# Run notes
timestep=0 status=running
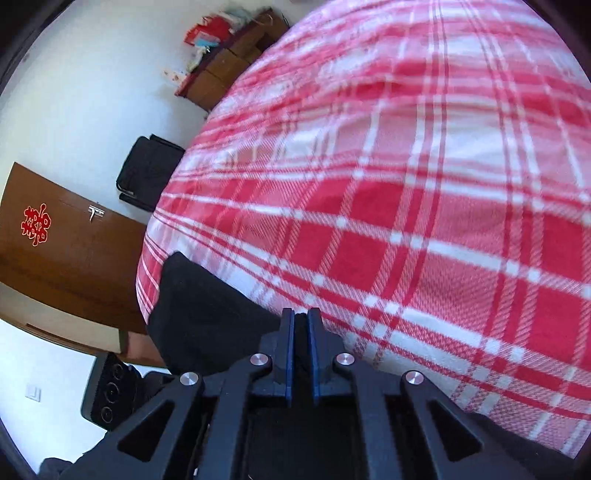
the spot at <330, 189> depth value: 17.1 cm.
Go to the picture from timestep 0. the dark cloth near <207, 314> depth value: 19.7 cm.
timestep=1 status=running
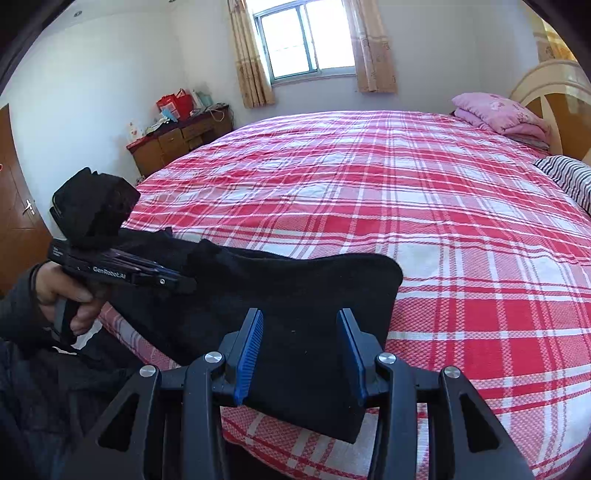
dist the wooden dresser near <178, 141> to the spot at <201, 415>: 233.1 cm.
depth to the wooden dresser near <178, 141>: 176.0 cm.
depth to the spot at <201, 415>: 4.6 cm.
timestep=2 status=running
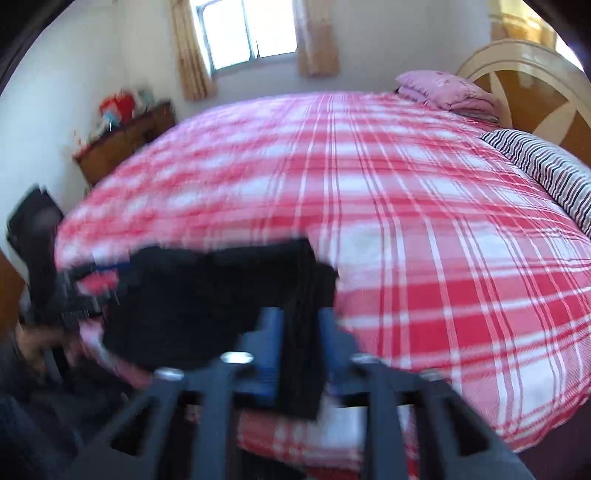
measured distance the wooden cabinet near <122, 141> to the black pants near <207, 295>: 222.8 cm.
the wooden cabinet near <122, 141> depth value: 142.8 cm.
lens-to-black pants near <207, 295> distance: 20.1 cm.
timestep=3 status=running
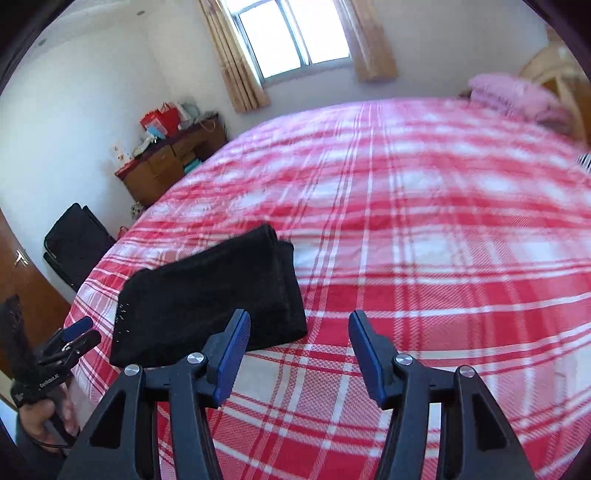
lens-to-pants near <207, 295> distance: 24.0 cm.
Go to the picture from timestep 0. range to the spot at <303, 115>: 23.3 cm.
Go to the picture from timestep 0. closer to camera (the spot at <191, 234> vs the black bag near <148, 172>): The spot at <191, 234>.
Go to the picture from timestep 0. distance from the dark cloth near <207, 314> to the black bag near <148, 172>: 189.8 cm.
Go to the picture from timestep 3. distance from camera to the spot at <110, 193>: 153.1 cm.
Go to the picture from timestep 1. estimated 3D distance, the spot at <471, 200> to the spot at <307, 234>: 27.0 cm.
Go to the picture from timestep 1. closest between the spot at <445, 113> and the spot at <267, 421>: The spot at <267, 421>.
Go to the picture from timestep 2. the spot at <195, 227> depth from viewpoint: 32.9 cm.
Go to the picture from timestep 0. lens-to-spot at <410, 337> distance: 10.3 cm.
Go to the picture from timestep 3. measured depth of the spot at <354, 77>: 152.2 cm.
